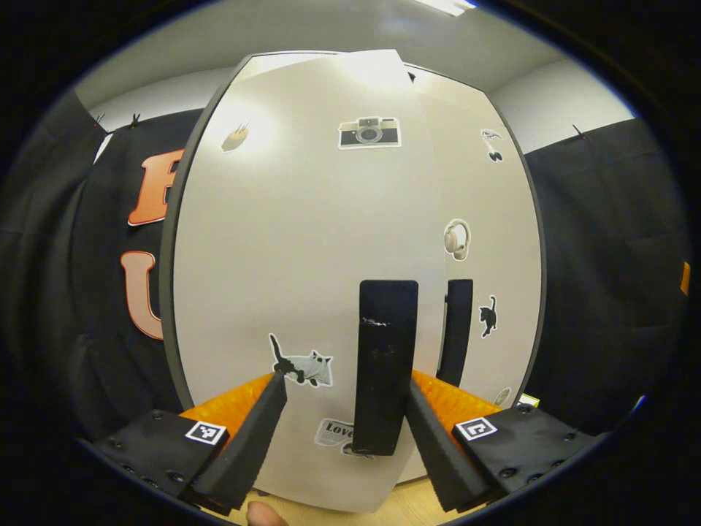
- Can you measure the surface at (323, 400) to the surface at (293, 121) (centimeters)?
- 28.0 cm.
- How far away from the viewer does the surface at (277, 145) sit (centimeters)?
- 18.1 cm.
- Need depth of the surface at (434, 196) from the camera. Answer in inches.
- 6.4 in.
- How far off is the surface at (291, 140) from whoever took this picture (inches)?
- 7.1 in.
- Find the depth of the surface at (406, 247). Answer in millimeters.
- 159 mm.
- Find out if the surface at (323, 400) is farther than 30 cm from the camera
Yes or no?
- No.
